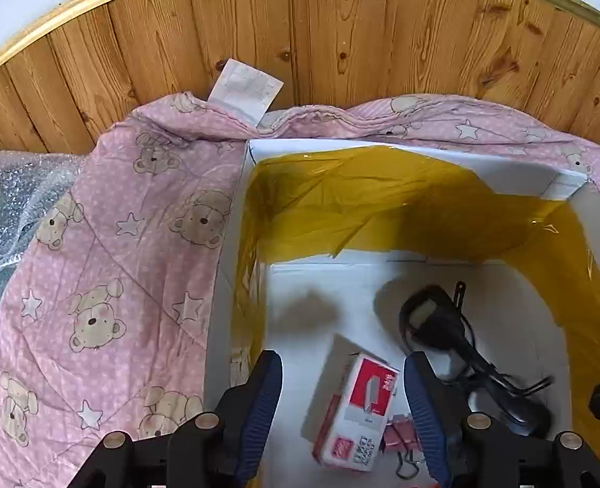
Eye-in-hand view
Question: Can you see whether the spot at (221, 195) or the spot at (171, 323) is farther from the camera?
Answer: The spot at (221, 195) is more distant.

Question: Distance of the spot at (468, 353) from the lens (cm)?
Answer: Roughly 18.6 cm from the viewpoint.

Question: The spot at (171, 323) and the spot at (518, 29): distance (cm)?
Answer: They're about 44.1 cm apart.

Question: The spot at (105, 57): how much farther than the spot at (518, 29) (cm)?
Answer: About 4.0 cm.

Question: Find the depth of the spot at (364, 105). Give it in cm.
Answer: About 32.7 cm.

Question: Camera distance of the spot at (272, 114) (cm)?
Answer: 32.2 cm or so.

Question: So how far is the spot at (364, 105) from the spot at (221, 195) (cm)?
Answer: Approximately 17.9 cm.

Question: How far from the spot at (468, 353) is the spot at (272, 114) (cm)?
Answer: Estimated: 28.8 cm.

